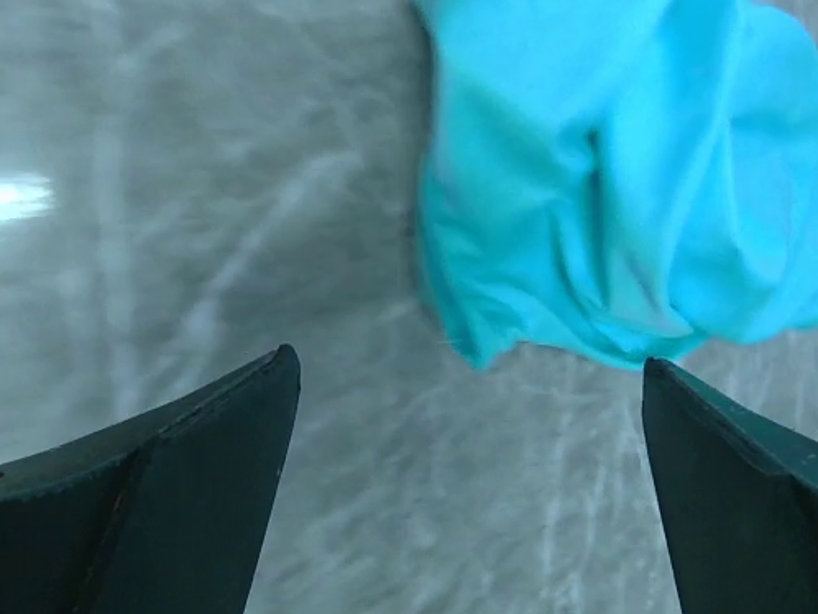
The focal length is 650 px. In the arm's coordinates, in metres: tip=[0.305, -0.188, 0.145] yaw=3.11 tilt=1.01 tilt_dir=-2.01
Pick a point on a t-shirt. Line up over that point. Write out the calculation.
T-shirt: at (628, 158)
Going straight down, the gripper lands at: (307, 336)
Offset right in the picture ≈ 0.109 m
Offset up in the picture ≈ 0.074 m
Picture right, in the arm's axes = (cos(yaw), sin(yaw)) = (cos(3.11), sin(3.11)) = (-1.000, 0.032)
Picture up, in the arm's axes = (-sin(yaw), cos(yaw)) = (-0.032, -1.000)
Move = offset right × picture right + offset up × picture up = 0.109 × (-1.000, 0.032) + 0.074 × (-0.032, -1.000) = (-0.111, -0.071) m
New position = tip + move = (0.305, -0.188) + (-0.111, -0.071) = (0.194, -0.259) m
Distance to move = √((-0.111)² + (-0.071)²) = 0.132 m
Lined up already (within 0.02 m)? 0.132 ≥ 0.02, so no
